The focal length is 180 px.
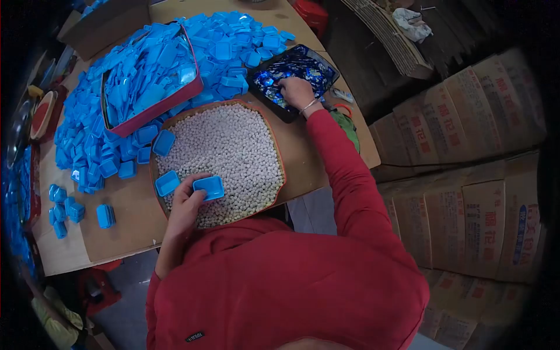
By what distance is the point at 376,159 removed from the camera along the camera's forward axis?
22.20 inches

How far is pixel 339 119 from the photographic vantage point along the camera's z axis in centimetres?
52.4

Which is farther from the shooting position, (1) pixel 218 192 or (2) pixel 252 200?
(2) pixel 252 200

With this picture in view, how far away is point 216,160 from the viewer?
39.1cm

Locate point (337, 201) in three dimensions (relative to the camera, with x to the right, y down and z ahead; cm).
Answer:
(11.3, 3.8, 33.6)

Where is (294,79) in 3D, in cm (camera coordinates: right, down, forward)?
(3.8, -25.8, 39.9)

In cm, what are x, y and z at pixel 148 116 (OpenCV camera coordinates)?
(-29.4, -14.7, 30.3)

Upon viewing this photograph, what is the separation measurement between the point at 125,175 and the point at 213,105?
0.988ft

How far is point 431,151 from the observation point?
820 mm

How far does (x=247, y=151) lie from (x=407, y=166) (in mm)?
1220

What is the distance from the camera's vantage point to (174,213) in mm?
279

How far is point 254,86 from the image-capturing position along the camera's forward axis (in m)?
0.485

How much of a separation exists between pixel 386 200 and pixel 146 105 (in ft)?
3.994

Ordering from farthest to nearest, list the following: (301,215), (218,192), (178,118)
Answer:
(301,215) → (178,118) → (218,192)

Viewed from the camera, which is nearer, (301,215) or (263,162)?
(263,162)

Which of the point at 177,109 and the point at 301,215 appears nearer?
the point at 177,109

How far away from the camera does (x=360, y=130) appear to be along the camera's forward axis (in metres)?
0.553

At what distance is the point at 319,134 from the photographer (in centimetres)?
37.9

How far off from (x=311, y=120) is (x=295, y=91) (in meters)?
0.089

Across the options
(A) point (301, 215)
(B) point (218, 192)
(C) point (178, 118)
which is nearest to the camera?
(B) point (218, 192)

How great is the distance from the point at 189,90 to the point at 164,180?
20.6 centimetres

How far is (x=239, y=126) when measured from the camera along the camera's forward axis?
0.413 m

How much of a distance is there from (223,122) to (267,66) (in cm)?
26.4
